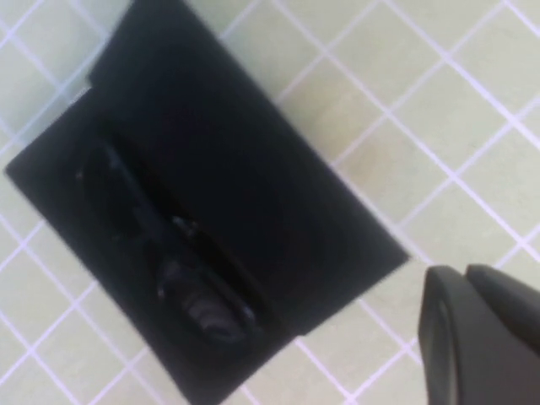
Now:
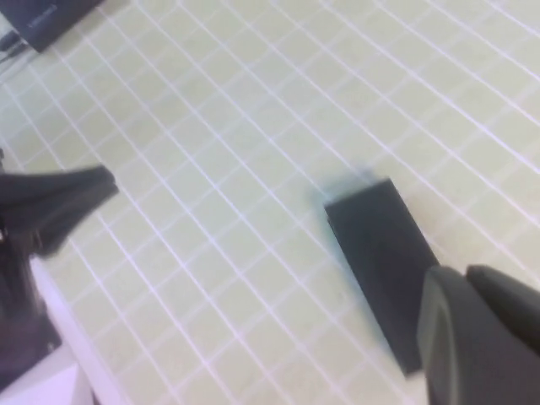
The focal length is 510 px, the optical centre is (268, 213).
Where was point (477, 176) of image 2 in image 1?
[298, 38]
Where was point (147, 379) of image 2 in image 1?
out of view
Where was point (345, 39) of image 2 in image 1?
out of view
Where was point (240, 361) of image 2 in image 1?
out of view
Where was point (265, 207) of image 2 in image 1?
out of view
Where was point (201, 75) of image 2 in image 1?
out of view
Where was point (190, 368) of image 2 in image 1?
out of view
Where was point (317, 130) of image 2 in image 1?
out of view
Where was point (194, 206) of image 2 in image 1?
out of view
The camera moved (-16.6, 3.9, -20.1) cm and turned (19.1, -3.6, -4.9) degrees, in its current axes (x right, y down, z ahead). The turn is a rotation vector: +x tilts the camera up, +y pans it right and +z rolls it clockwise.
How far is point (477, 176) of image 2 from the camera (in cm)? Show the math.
In image 1: (298, 38)
Lens distortion: small
Corrected for the turn = (298, 38) rotated by (-19.1, 3.6, 4.9) degrees = (335, 218)
Disparity in x = 335 - 477 = -142 px
Pixels from centre = 335 - 268 = 67 px
Depth = (focal length * move right - pixels from centre * move ahead) / disparity = (510 * (-16.6) - 67 * (-20.1)) / (-142) = (-8466 - (-1346.7)) / (-142) = -7119.3 / (-142) = 50.1 cm
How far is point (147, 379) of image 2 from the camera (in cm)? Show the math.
In image 1: out of view, so can't triangulate
Depth: about 51.0 cm
